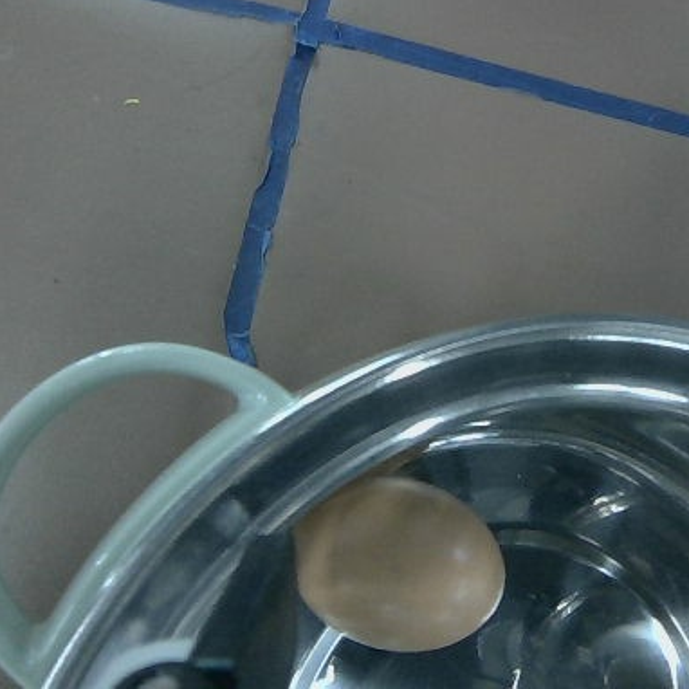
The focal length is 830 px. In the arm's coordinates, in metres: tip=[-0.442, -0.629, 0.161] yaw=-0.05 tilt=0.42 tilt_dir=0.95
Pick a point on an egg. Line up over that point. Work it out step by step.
Egg: pixel (399, 563)
Spot straight below the gripper: (445, 529)
Gap right in the picture ~ -0.013 m
Gap up in the picture ~ -0.008 m
Picture right, in the arm's axes = (cos(yaw), sin(yaw)) = (cos(-0.05), sin(-0.05)) = (0.999, -0.050)
Picture up, in the arm's axes = (-sin(yaw), cos(yaw)) = (0.050, 0.999)
Move = gap right * picture right + gap up * picture up = -0.013 * (0.999, -0.050) + (-0.008) * (0.050, 0.999) = (-0.013, -0.007) m
Goal = tip + move = (-0.442, -0.629) + (-0.013, -0.007) = (-0.455, -0.636) m
Length of the move = sqrt((-0.013)**2 + (-0.007)**2) = 0.015 m
Lined up to begin with (within 0.02 m)? 0.015 < 0.02, so yes
